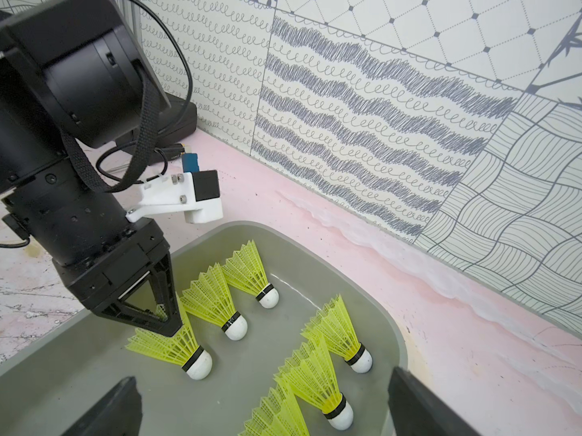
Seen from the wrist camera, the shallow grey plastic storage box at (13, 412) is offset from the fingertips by twenty centimetres left.
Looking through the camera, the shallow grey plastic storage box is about twenty-one centimetres away.
